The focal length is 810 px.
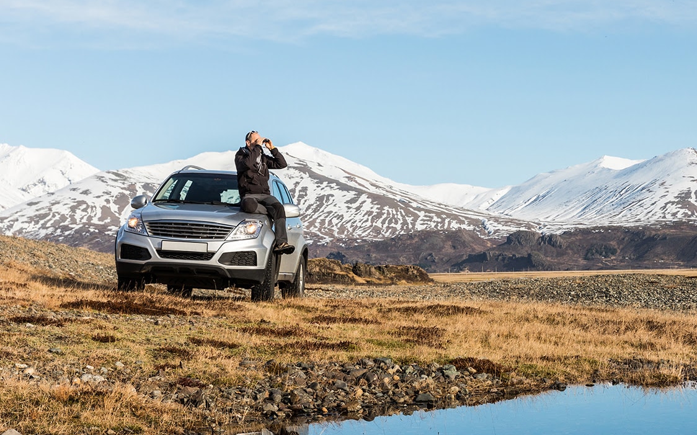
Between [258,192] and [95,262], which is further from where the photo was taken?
[95,262]

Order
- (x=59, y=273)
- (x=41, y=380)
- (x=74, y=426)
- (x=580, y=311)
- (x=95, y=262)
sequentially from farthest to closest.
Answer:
1. (x=95, y=262)
2. (x=59, y=273)
3. (x=580, y=311)
4. (x=41, y=380)
5. (x=74, y=426)

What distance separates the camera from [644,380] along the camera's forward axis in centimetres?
1272

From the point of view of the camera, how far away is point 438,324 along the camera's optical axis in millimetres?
18461

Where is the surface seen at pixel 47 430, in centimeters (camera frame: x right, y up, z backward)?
(-293, -207, -783)

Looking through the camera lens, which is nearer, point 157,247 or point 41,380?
point 41,380

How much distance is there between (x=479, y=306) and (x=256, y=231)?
1028 centimetres

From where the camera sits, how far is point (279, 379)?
10.9m

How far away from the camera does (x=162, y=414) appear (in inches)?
346

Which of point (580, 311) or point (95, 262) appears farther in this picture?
point (95, 262)

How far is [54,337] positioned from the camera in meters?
12.6

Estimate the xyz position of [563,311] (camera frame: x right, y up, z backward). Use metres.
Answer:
(6.46, -2.84, -24.36)

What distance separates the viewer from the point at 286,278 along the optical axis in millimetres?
20082

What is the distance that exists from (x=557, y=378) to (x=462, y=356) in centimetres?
178

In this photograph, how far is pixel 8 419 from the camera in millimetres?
7957

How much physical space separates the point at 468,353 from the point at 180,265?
20.6 feet

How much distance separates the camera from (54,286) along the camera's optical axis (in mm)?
21467

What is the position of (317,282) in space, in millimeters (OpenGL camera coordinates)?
(-3074, -6327, -79284)

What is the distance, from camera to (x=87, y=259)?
1869 inches

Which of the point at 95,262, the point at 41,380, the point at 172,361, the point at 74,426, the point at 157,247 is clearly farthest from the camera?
the point at 95,262

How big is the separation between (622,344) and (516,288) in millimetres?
41308

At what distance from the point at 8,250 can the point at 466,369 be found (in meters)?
33.9

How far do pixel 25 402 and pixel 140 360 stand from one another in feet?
10.1
